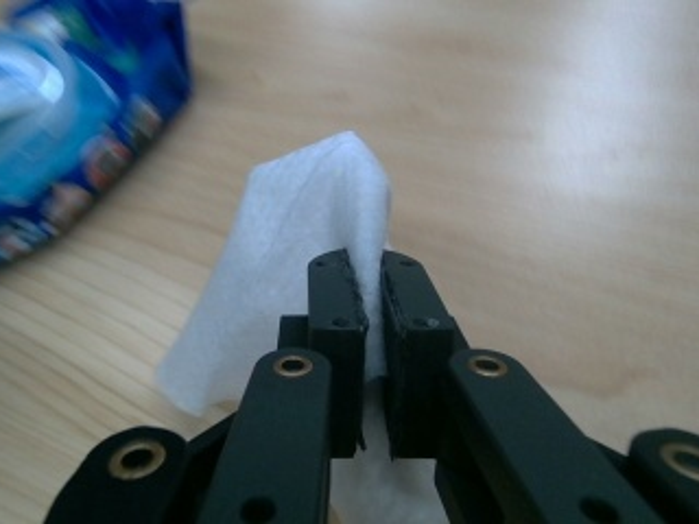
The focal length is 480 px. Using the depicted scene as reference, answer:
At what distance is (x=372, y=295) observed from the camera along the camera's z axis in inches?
3.77

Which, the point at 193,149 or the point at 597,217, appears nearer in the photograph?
the point at 597,217

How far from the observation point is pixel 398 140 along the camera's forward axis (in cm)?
20.8

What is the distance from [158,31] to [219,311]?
14.0 cm

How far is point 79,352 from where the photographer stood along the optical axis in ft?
0.491

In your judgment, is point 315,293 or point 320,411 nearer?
point 320,411

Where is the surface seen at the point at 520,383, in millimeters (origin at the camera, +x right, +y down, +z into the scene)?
(25, 17, 70)

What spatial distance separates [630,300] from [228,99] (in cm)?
19.1

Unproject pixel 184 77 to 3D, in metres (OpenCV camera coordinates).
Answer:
(-0.077, -0.086, 0.217)

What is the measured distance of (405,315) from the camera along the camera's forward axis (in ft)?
0.267

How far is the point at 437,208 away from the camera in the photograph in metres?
0.184

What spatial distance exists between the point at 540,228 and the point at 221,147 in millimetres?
136

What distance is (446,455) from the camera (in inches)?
3.06

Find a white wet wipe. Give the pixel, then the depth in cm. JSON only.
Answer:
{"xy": [291, 263], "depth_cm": 13.1}

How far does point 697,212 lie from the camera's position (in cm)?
17.9

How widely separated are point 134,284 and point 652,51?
0.266m

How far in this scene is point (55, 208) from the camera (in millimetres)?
167

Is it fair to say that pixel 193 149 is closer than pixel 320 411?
No
